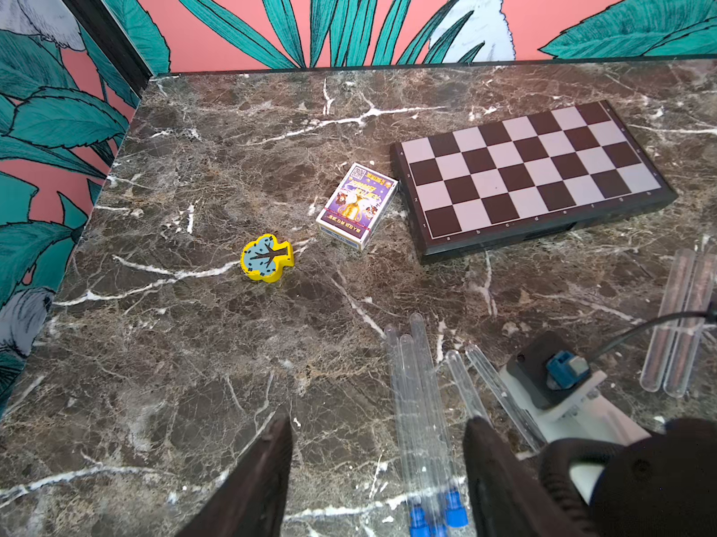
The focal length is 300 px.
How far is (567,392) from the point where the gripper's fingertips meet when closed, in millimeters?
130

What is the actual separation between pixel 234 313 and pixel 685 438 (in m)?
0.328

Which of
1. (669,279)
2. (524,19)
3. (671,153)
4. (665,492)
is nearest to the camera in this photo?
(665,492)

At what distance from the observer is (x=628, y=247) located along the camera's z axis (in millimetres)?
315

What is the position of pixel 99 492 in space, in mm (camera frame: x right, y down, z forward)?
(-221, 179, 273)

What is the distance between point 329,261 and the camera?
338 millimetres

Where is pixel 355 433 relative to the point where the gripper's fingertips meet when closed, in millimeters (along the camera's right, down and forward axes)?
(-7, 89, 175)

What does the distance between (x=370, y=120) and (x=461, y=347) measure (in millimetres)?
305

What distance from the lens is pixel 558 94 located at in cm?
40.7

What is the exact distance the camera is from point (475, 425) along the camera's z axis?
3.40 inches

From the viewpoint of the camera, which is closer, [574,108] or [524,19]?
[574,108]

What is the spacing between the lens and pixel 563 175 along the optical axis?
1.055 feet

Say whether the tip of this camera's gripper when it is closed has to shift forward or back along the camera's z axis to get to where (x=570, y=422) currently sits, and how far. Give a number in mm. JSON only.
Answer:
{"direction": "forward", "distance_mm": 63}

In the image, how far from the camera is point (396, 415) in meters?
0.273

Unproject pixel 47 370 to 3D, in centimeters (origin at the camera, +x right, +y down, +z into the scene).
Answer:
(-30.8, 9.5, 31.7)

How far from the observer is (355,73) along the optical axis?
0.453m

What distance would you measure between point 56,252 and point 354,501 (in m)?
0.451

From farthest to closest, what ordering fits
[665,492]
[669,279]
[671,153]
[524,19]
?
[524,19] > [671,153] > [669,279] > [665,492]

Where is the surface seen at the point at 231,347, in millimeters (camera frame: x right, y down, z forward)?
(-126, 74, 311)

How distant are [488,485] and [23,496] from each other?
0.400 metres

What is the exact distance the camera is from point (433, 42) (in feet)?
1.493

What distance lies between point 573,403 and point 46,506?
41.4 centimetres

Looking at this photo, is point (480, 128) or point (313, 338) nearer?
point (313, 338)

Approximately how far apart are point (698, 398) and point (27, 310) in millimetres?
700

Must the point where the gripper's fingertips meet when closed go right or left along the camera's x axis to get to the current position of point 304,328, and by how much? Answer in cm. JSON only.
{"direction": "left", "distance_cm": 5.9}

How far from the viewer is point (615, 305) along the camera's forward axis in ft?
0.961
